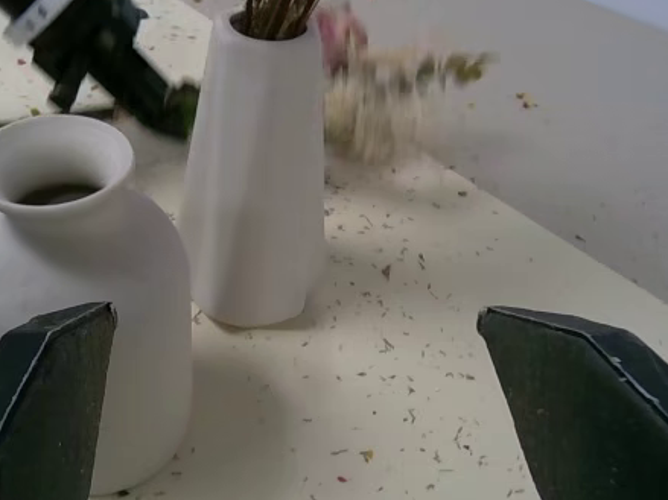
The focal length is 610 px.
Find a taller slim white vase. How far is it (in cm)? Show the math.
Location: (251, 216)
Edges: (187, 169), (323, 169)
Apparent span = 323 − 187 = 136 px
True span ≈ 5.9 cm
Depth = focal length × true span ÷ apparent span = 610 × 5.9 ÷ 136 = 26.5 cm
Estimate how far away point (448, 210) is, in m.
0.386
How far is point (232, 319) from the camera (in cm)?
29.9
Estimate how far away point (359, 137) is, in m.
0.429
